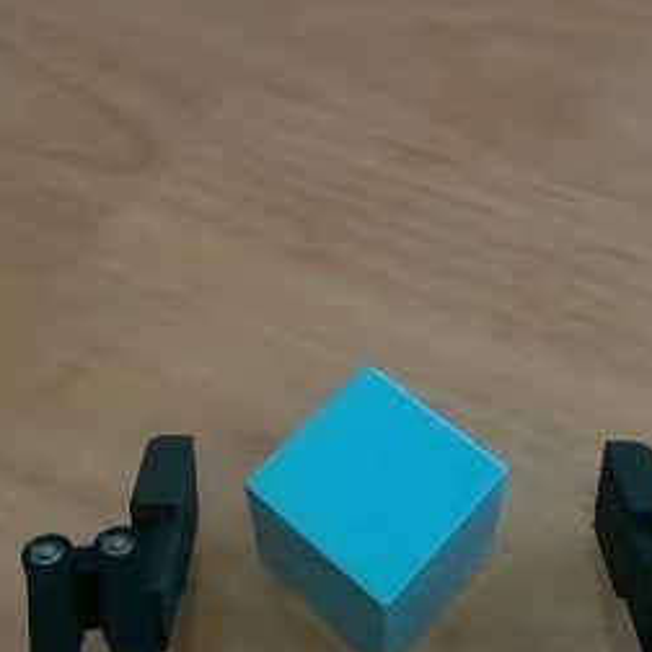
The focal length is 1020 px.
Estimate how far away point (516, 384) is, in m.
0.205
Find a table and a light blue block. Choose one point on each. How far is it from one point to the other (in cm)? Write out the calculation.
Table: at (554, 45), depth ~ 27.3 cm
Light blue block: at (376, 508), depth ~ 15.6 cm
Offset in the image plane ~ 10.5 cm
Depth offset = 27.3 - 15.6 = 11.7 cm
Total distance = sqrt(offset in the image plane**2 + depth offset**2) = sqrt(10.5**2 + 11.7**2) = 15.7 cm
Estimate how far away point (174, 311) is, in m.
0.220
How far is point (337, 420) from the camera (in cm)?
16.6
